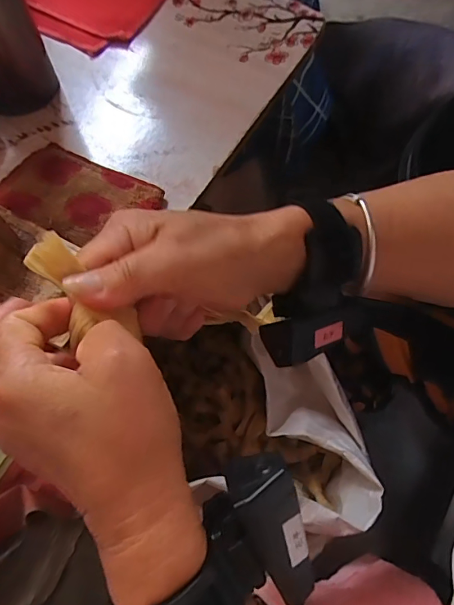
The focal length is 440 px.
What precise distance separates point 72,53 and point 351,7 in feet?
3.465

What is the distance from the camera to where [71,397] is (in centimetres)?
17.4

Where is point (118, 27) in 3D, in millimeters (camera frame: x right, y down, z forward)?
(-107, -270, 445)

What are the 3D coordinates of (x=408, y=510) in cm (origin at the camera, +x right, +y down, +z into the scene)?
(27.4, 31.5, 65.8)

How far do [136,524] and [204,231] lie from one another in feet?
0.437

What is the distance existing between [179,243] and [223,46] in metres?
0.322

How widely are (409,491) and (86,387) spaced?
26.17 inches

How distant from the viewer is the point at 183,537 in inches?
6.89

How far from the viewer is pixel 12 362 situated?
0.619ft

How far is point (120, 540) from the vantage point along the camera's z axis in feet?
0.568

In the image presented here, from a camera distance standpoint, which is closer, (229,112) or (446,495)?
(229,112)

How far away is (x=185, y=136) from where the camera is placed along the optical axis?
0.399 metres

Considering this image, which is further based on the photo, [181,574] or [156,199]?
[156,199]

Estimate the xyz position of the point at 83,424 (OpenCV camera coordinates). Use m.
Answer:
(-0.056, 0.048, 0.171)

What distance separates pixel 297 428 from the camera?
1.543 ft

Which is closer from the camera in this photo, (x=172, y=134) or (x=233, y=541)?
(x=233, y=541)

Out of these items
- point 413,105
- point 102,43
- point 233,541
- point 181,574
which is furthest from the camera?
point 413,105

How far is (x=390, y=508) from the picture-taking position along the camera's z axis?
26.00 inches

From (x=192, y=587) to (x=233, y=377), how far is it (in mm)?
363

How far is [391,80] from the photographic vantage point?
0.680 meters

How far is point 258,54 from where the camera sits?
439 mm

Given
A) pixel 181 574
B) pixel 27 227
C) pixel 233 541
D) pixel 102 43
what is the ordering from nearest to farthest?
pixel 181 574 → pixel 233 541 → pixel 27 227 → pixel 102 43

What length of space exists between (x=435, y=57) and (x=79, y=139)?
569 mm
